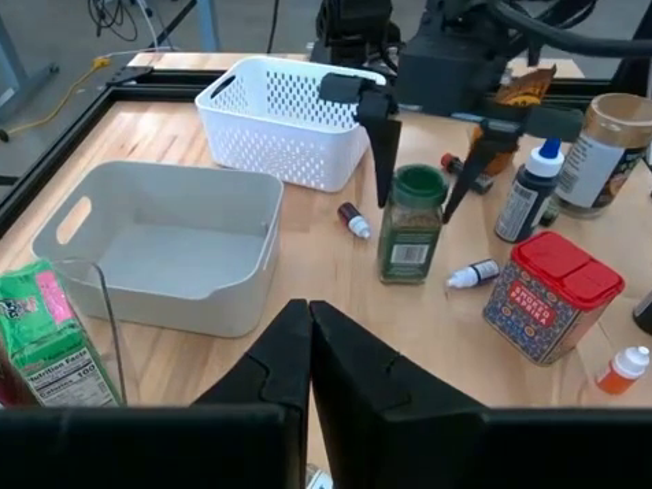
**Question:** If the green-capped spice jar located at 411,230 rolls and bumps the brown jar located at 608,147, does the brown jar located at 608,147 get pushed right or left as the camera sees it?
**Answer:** right

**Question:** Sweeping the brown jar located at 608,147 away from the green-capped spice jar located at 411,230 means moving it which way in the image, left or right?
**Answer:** right

